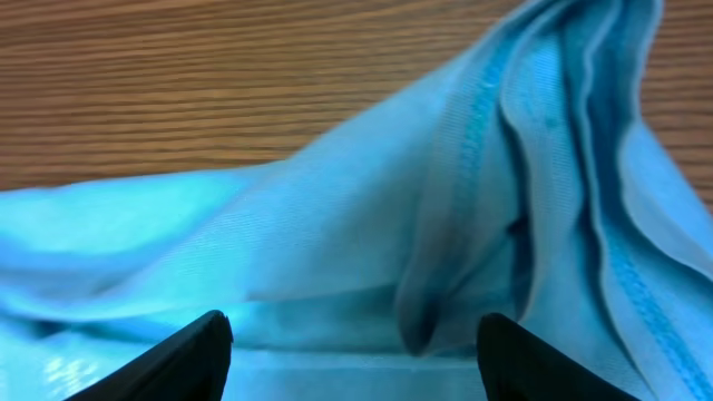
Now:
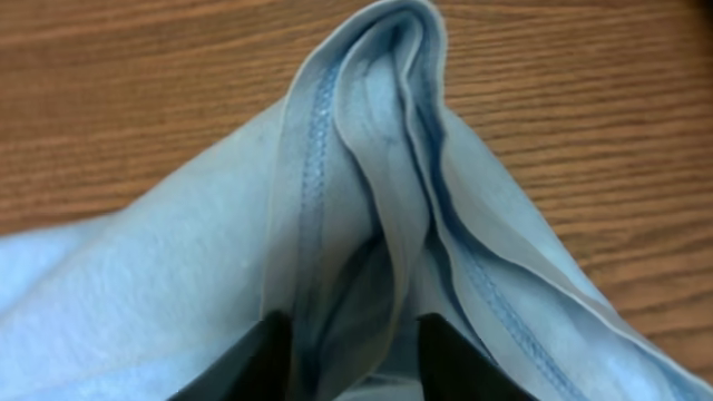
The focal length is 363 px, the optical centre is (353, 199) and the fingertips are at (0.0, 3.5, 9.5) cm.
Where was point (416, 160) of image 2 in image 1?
[579, 146]
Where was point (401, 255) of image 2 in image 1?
[546, 239]
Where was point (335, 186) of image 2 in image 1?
[489, 161]
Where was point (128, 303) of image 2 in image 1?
[288, 246]
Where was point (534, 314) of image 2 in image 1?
[688, 323]
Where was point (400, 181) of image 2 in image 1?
[555, 164]
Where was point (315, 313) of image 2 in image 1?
[455, 273]
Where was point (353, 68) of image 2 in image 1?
[529, 43]
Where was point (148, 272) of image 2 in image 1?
[307, 220]
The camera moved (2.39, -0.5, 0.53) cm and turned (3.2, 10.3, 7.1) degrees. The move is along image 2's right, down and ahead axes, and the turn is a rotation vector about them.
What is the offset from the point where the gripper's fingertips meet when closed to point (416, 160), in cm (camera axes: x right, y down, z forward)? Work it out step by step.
Same point in image 1: (579, 146)
Lens distortion: small
Without the rotation = (579, 146) rotated by (-3.2, -10.3, -7.1) degrees = (489, 149)
Parallax in x = 489 - 416 = 73 px
Pixels from centre = 489 - 353 = 136 px
Depth = (focal length × move right - pixels from centre × move ahead) / parallax = (363 × 2.39 - 136 × 0.53) / 73 = (867.57 - 72.08) / 73 = 795.49 / 73 = 10.9 cm
Right of the camera = (x - centre x) × depth / focal length = (416 - 353) × 10.9 / 363 = 1.9 cm
Down from the camera = (y - centre y) × depth / focal length = (160 - 199) × 10.9 / 363 = -1.2 cm
From the fingertips = (right, down, depth) - fingertips = (1.9, -1.2, 10.9) - (0.0, 3.5, 9.5) = (1.9, -4.7, 1.4) cm
If I closed now, would that point be between the fingertips? no
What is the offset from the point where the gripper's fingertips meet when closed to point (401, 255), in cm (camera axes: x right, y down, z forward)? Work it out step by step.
Same point in image 1: (546, 239)
Lens distortion: small
Without the rotation = (546, 239) rotated by (-3.2, -10.3, -7.1) degrees = (474, 237)
Parallax in x = 474 - 401 = 73 px
Pixels from centre = 474 - 353 = 121 px
Depth = (focal length × move right - pixels from centre × move ahead) / parallax = (363 × 2.39 - 121 × 0.53) / 73 = (867.57 - 64.13) / 73 = 803.44 / 73 = 11.0 cm
Right of the camera = (x - centre x) × depth / focal length = (401 - 353) × 11.0 / 363 = 1.5 cm
Down from the camera = (y - centre y) × depth / focal length = (255 - 199) × 11.0 / 363 = 1.7 cm
From the fingertips = (right, down, depth) - fingertips = (1.5, 1.7, 11.0) - (0.0, 3.5, 9.5) = (1.5, -1.8, 1.5) cm
If I closed now, would that point be between the fingertips? no
